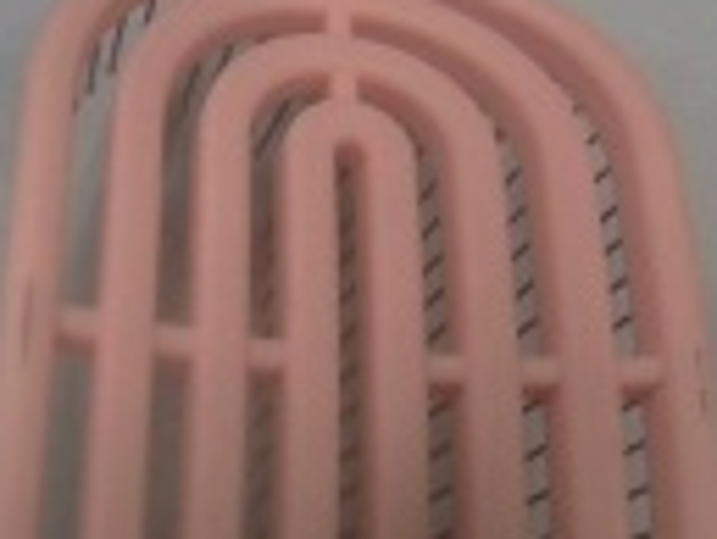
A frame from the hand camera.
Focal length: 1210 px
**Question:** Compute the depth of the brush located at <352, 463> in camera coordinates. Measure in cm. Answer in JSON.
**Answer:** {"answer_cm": 12.1}

